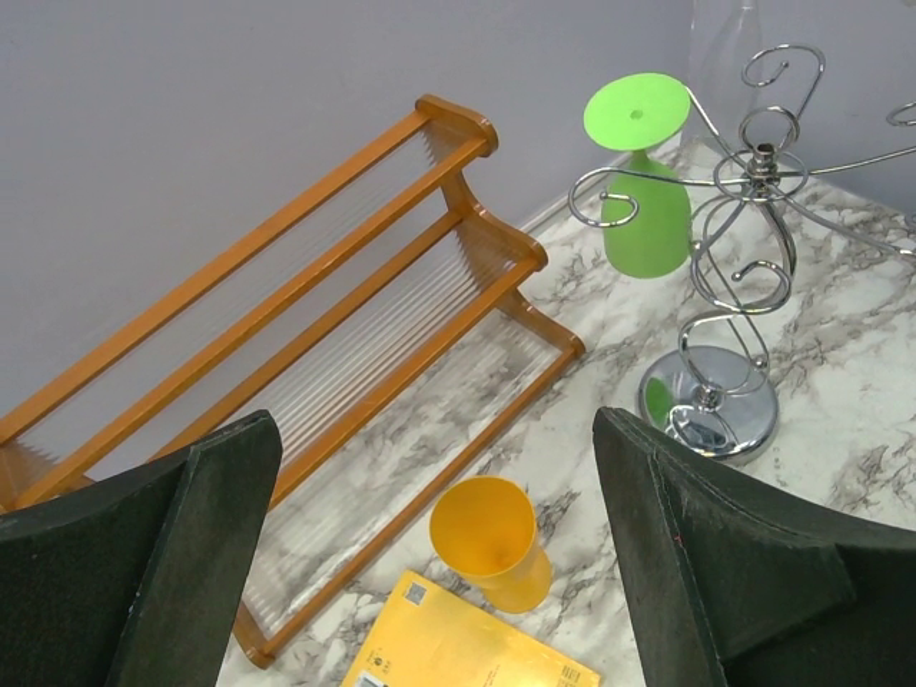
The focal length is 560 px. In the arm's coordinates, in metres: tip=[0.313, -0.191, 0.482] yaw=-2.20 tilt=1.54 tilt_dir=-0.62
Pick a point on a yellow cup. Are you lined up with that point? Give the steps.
Yellow cup: at (484, 523)
Spot straight below the gripper: (568, 675)
Error right in the image ≈ -0.054 m
Error up in the image ≈ 0.109 m
Image right, in the arm's axes = (cos(yaw), sin(yaw)) = (cos(-2.20), sin(-2.20)) = (-0.589, -0.808)
Image up, in the arm's axes = (-sin(yaw), cos(yaw)) = (0.808, -0.589)
Move = error right × image right + error up × image up = -0.054 × (-0.589, -0.808) + 0.109 × (0.808, -0.589) = (0.120, -0.021) m
Goal = tip + move = (0.313, -0.191) + (0.120, -0.021) = (0.433, -0.212) m
Length of the move = √(0.120² + (-0.021)²) = 0.122 m
Lined up (within 0.02 m)? 0.122 ≥ 0.02, so no
